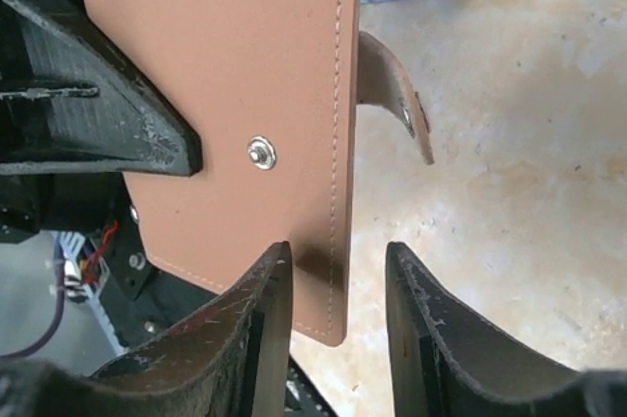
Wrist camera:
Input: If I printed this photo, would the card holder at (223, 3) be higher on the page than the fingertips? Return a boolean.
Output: True
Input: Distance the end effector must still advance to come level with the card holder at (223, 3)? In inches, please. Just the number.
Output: 1.4
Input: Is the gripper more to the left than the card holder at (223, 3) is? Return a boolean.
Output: False
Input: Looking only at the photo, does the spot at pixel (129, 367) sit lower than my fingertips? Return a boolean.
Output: True
